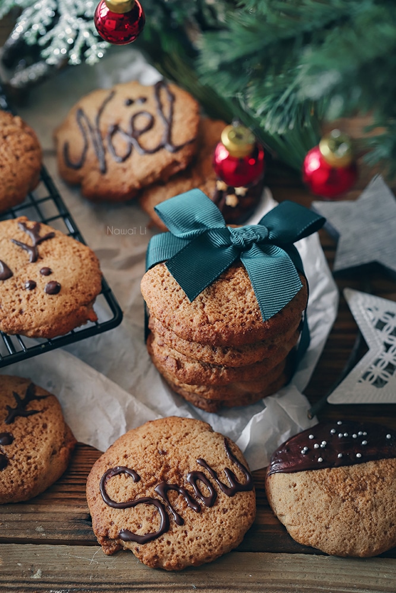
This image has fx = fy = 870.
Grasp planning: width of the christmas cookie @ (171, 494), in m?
Approx. 0.081 meters
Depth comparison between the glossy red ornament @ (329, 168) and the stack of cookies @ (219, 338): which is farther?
The glossy red ornament
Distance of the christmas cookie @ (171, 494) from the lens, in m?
Approx. 0.419 meters
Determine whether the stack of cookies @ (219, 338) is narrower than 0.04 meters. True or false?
False
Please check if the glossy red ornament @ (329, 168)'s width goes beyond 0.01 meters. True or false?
True
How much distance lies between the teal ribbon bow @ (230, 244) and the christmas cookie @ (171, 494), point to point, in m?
Approx. 0.125 meters
